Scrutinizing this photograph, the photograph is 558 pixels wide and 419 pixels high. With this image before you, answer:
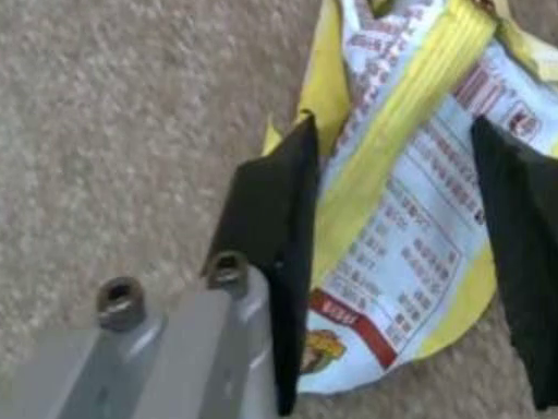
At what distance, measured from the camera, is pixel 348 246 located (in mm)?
132

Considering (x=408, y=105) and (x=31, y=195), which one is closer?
(x=408, y=105)

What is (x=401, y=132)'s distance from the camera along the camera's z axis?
0.402 ft

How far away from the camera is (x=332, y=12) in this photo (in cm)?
13.1

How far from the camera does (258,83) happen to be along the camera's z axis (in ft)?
0.538

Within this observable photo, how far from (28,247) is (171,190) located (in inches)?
2.26

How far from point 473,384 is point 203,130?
0.322 feet

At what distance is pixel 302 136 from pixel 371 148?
18mm

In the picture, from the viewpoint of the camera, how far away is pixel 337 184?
0.127m

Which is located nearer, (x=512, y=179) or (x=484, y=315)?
(x=512, y=179)

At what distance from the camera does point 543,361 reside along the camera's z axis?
0.089 metres

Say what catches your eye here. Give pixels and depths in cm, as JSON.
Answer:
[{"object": "crumpled yellow wrapper", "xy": [417, 174], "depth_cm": 12.6}]

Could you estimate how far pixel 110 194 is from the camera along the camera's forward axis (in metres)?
0.184

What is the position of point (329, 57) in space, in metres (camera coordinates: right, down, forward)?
(0.013, -0.029, 0.132)

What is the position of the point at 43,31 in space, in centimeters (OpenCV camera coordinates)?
(-8.2, -4.8, 19.7)

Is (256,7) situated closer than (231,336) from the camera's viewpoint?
No

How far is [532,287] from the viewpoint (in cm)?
9.3

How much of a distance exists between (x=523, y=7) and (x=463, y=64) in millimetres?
30
